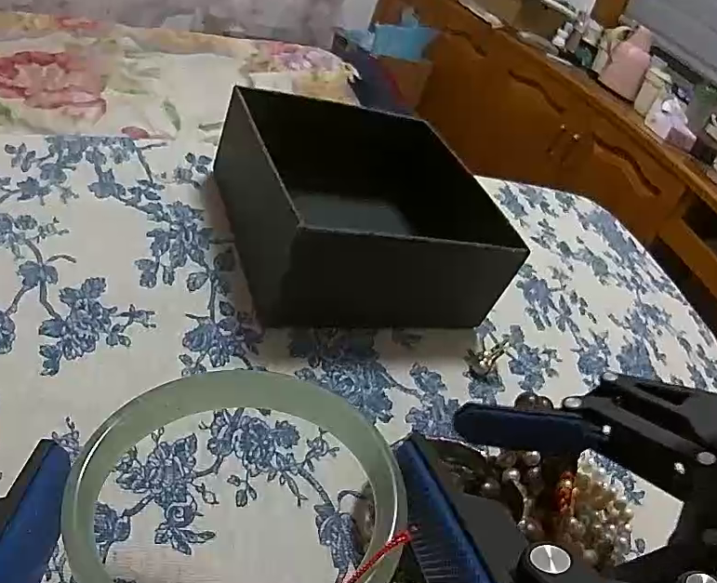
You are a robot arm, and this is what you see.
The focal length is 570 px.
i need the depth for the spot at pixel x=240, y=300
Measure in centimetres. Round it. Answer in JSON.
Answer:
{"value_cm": 26}
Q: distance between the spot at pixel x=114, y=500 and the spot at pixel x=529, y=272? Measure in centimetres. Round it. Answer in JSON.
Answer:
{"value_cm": 31}
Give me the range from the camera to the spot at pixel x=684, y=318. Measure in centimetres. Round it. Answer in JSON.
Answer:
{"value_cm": 46}
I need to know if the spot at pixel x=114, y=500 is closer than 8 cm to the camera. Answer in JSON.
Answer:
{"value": false}
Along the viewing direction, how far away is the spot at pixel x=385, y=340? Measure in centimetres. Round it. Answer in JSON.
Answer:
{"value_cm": 28}
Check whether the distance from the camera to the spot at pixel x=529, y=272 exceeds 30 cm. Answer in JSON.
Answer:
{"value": true}
